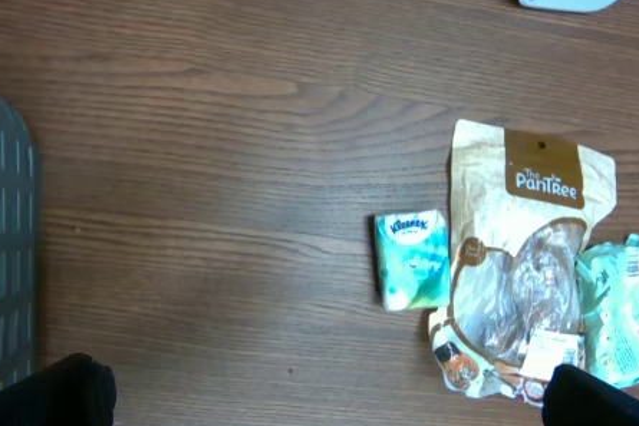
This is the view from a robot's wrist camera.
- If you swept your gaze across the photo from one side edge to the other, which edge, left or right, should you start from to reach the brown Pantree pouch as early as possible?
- Right
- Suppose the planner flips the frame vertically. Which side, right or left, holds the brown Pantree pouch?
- Right
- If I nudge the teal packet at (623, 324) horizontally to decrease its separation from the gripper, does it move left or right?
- Left
